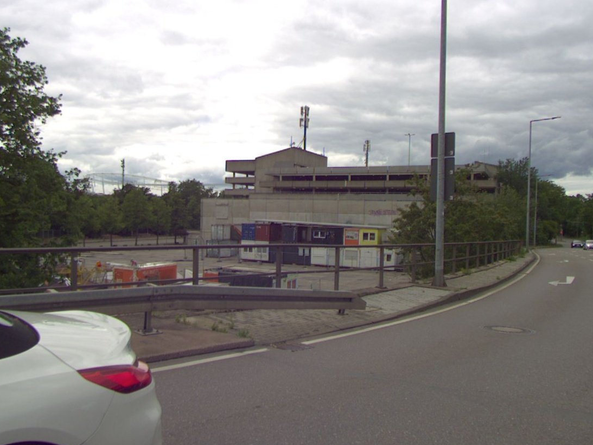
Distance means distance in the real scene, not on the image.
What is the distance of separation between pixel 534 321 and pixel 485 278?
7812mm

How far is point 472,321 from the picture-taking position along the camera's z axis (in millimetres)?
9816

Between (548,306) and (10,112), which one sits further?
(10,112)

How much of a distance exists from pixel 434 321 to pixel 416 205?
24190 mm

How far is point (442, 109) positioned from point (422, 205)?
21.6 metres

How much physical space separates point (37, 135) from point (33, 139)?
0.23 meters

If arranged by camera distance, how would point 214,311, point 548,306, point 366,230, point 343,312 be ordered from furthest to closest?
point 366,230 > point 548,306 > point 343,312 > point 214,311

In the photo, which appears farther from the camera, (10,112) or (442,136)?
(10,112)

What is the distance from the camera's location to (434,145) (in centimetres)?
1458

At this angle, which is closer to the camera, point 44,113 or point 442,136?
point 442,136

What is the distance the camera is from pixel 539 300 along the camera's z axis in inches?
528

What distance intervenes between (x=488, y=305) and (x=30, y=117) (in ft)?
47.7

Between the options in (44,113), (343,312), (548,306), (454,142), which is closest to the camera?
(343,312)

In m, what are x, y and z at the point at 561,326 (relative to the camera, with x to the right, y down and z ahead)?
(4.23, 1.64, 9.45)

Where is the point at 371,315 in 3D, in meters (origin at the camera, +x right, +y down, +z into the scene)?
(1.29, 1.56, 9.74)

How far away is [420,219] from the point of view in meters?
32.2

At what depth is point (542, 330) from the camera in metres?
9.16

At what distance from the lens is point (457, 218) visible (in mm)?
35628

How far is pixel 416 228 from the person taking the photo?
108 ft

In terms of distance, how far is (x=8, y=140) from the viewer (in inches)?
726

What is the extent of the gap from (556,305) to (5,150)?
16.6 meters

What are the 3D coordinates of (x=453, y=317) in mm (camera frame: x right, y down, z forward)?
(2775, 1648, 10192)

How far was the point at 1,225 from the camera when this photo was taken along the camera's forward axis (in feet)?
56.0
